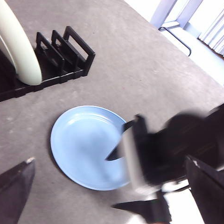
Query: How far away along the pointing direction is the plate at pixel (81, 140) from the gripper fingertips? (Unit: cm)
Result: 30.7 cm
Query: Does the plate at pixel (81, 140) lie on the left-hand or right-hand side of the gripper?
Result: Left
